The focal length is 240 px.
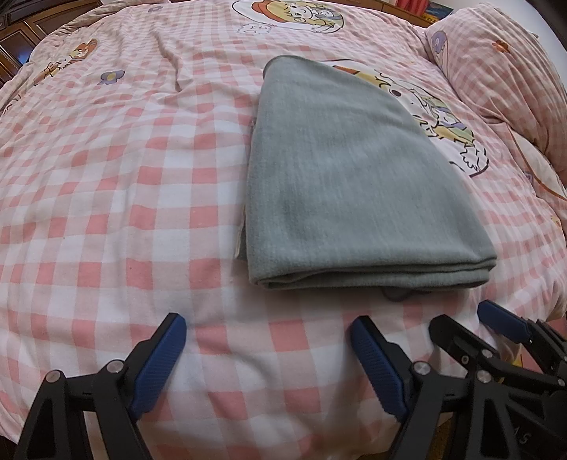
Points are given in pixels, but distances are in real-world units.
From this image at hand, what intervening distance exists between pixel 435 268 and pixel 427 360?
0.054m

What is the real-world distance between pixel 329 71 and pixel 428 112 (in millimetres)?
214

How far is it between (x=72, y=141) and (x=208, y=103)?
148mm

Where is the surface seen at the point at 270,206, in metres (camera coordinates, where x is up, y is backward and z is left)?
(0.011, -0.106, 0.006)

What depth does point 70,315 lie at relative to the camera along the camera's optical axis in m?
0.084

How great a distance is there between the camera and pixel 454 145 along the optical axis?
24.6cm

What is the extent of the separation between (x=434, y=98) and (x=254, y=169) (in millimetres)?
433

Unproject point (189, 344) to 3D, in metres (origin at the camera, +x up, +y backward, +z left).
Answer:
(-0.051, -0.094, 0.042)

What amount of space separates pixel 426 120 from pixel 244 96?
0.247 metres

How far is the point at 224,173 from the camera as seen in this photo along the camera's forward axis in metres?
0.150

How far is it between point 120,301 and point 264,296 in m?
0.074

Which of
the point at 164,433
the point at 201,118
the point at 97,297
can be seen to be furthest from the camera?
the point at 201,118

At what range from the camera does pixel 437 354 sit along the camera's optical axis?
108mm

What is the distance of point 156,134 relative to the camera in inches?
6.46

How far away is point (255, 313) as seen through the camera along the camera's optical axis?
10.7cm

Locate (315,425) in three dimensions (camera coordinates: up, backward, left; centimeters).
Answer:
(-9.2, -8.6, -1.7)

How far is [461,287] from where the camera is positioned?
4.58 inches

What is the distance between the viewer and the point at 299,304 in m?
0.112

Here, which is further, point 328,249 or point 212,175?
point 212,175

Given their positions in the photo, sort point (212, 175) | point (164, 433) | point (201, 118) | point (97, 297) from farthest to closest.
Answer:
1. point (201, 118)
2. point (212, 175)
3. point (97, 297)
4. point (164, 433)

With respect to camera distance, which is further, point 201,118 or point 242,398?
point 201,118

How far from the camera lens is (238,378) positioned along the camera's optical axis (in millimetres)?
90
